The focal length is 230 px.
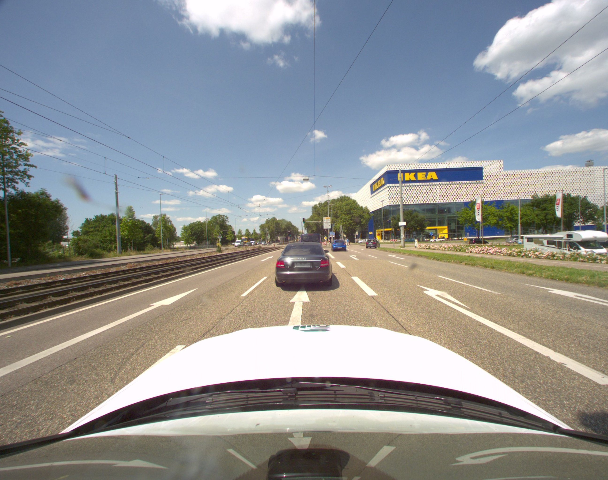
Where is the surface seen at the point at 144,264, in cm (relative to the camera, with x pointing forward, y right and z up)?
(1743, -1254, -193)

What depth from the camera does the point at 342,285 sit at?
287 inches

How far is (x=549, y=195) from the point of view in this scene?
7830cm

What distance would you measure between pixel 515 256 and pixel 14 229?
42083 millimetres

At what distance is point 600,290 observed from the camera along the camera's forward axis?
6.14 metres

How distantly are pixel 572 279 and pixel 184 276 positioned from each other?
14.0m

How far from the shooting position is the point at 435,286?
6986mm

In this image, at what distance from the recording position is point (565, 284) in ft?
22.8

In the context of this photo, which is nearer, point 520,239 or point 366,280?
point 366,280

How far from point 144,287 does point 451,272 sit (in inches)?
462

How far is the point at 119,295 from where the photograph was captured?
21.6 feet

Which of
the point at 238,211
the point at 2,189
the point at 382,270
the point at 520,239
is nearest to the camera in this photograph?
the point at 382,270

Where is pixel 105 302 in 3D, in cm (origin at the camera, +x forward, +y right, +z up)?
(583, -519, -161)

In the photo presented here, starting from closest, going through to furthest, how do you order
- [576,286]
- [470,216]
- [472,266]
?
[576,286]
[472,266]
[470,216]

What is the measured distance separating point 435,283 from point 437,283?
6cm

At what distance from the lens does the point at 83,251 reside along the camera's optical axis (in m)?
28.1

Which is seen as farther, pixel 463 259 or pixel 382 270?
pixel 463 259

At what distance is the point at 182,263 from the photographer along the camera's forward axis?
58.0 ft

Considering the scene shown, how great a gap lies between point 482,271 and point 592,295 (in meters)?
4.33

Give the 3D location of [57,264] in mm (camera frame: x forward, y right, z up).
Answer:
(22734, -25017, -2535)

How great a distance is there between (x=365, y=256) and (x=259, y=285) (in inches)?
531

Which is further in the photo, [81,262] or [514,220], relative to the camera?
[514,220]

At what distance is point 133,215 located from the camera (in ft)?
128
